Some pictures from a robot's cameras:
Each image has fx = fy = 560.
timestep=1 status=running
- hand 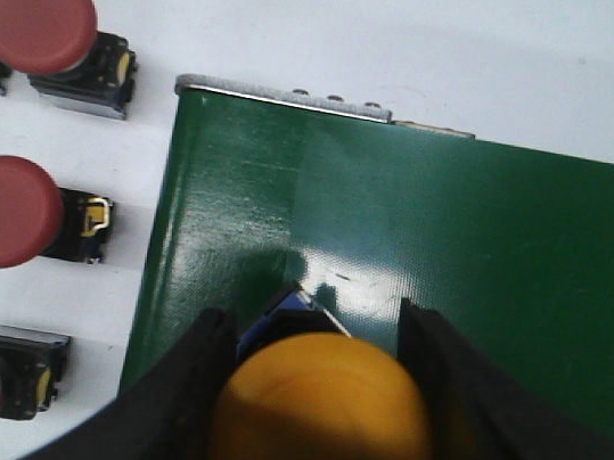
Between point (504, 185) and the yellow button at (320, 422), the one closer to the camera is the yellow button at (320, 422).
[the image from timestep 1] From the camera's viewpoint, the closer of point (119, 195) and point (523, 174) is point (523, 174).
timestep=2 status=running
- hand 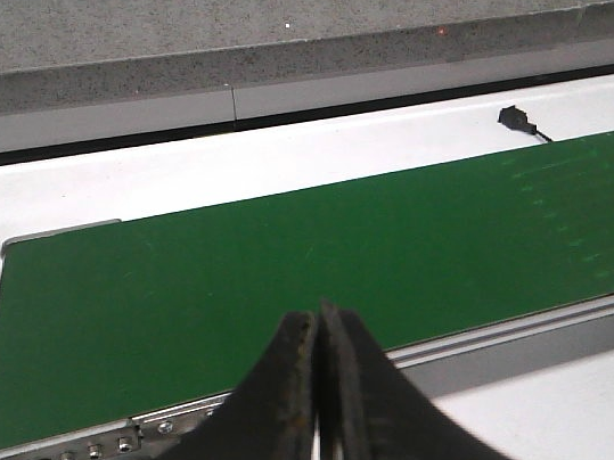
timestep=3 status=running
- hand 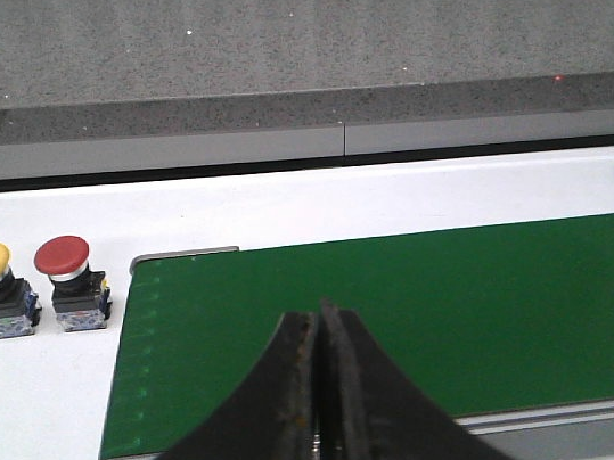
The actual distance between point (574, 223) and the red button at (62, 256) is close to 15.1 inches.
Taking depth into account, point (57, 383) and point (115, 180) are 9.6 inches apart.
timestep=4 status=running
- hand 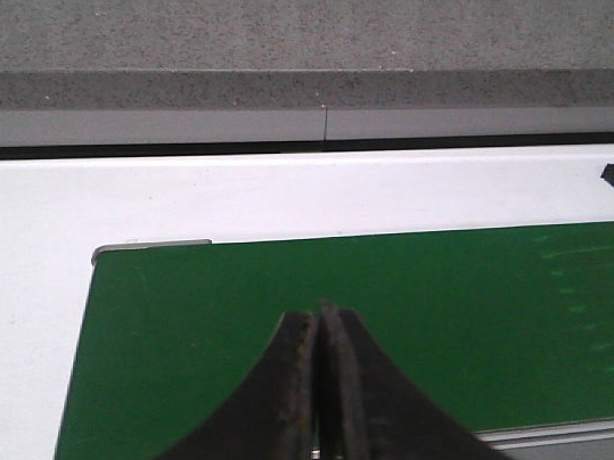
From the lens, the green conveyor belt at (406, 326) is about 13.7 inches away.
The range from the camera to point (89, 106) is 20.4 inches.
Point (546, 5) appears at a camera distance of 24.5 inches.
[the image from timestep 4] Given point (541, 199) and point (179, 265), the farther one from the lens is point (541, 199).
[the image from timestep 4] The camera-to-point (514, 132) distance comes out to 23.5 inches.
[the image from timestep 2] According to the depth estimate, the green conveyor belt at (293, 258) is 14.6 inches from the camera.
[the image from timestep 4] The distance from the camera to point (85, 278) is 17.8 inches.
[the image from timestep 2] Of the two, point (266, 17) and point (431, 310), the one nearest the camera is point (431, 310).
